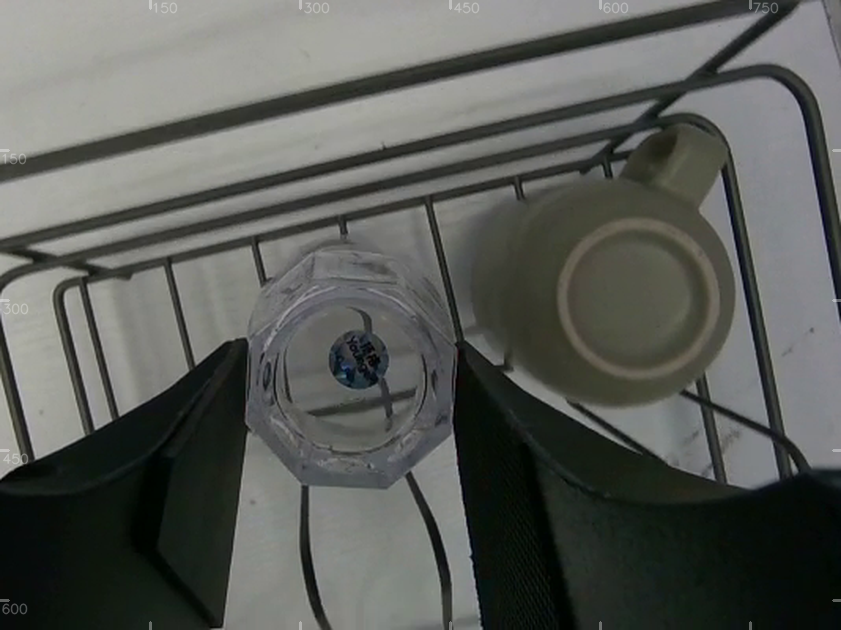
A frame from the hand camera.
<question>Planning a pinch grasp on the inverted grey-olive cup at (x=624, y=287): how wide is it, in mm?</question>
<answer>61</answer>
